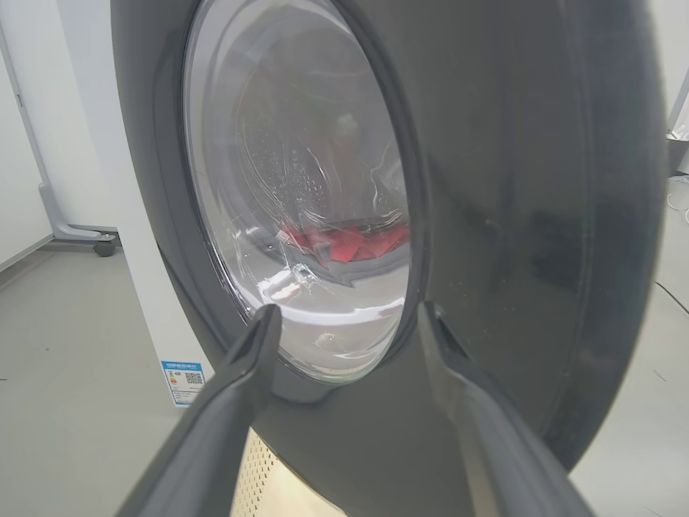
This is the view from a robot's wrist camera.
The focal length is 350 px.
Question: Of the spot at [104, 253] and the spot at [685, 403], is the latter farther from the camera?
Answer: No.

Question: Of the spot at [464, 299] and the spot at [1, 435], is the latter farther from the camera?
Answer: Yes.

Question: Of the spot at [110, 160] and the spot at [641, 413], is the latter farther from the camera?
Answer: Yes.

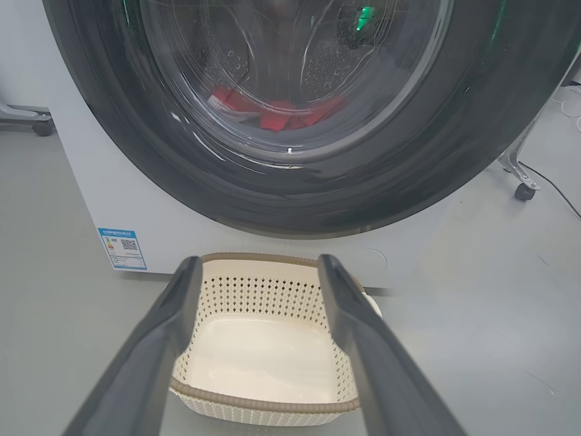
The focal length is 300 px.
Question: Of the spot at [133, 143] and the spot at [295, 243], is the latter farther from the camera?
Answer: Yes.

Question: Of the spot at [484, 319] and the spot at [520, 234], is the latter farther from the camera?
Answer: Yes.

Question: Of the spot at [65, 253] and the spot at [529, 75], is the latter farther from the camera?
Answer: No.

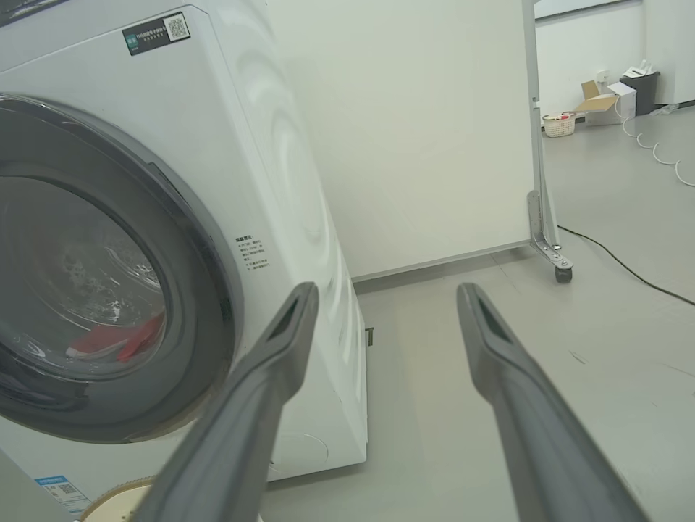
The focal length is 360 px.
Question: Of the spot at [677, 151] and the spot at [392, 179], is the latter farther from the camera?
Answer: No.

Question: Of the spot at [636, 48] and the spot at [645, 206], is the latter farther from the camera?
Answer: No.

Question: Of the spot at [71, 135] and the spot at [347, 472], is the latter farther from the camera?
Answer: Yes.

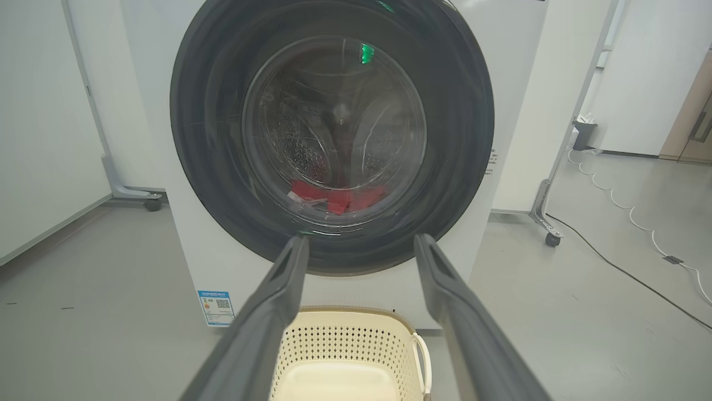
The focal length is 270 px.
Question: Of the spot at [115, 337] and the spot at [405, 148], is the latter farther from the camera?
Answer: No.

Question: Of the spot at [363, 329] and the spot at [154, 79], is the latter farther from the camera?
Answer: No.

